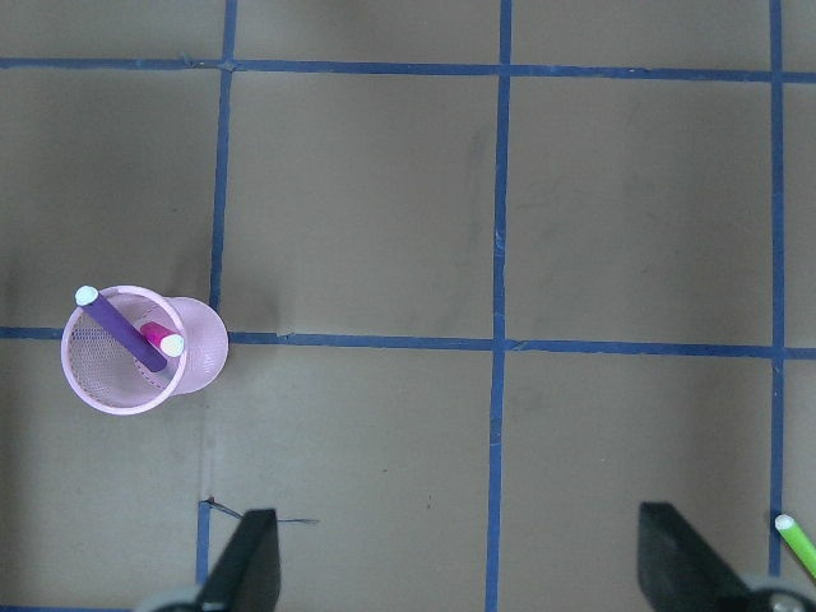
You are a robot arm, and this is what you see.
### gap between jaw tips and the pink pen in cm? Just the number.
34

